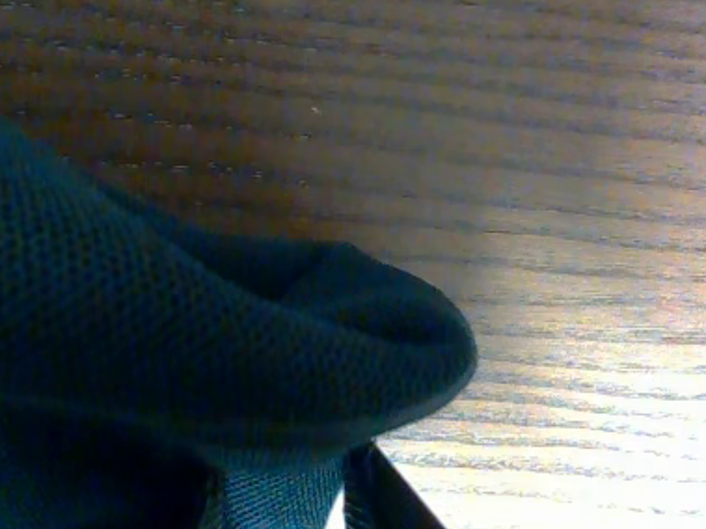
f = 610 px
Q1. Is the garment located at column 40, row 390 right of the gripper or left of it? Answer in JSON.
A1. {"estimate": "left"}

